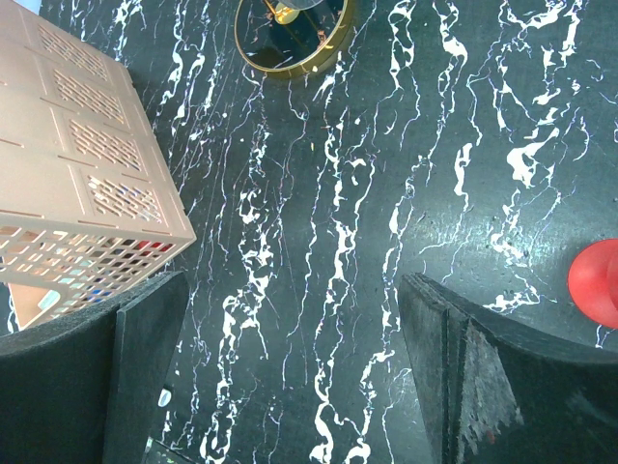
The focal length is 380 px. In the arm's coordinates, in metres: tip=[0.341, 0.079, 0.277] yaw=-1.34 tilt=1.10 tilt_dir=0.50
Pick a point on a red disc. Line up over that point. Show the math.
Red disc: at (593, 273)
Spot straight below the gripper: (412, 288)
Offset right in the image ~ 0.151 m
Offset up in the image ~ 0.011 m
Image right, in the arm's axes = (cos(yaw), sin(yaw)) = (cos(-1.34), sin(-1.34)) = (0.229, -0.973)
Image up, in the arm's axes = (-sin(yaw), cos(yaw)) = (0.973, 0.229)
Move = offset right * image right + offset up * image up = 0.151 * (0.229, -0.973) + 0.011 * (0.973, 0.229) = (0.045, -0.144) m
Goal = tip + move = (0.341, 0.079) + (0.045, -0.144) = (0.386, -0.065) m
Length of the move = sqrt(0.045**2 + (-0.144)**2) = 0.151 m
Lined up before the move (within 0.02 m)? 0.151 >= 0.02, so no
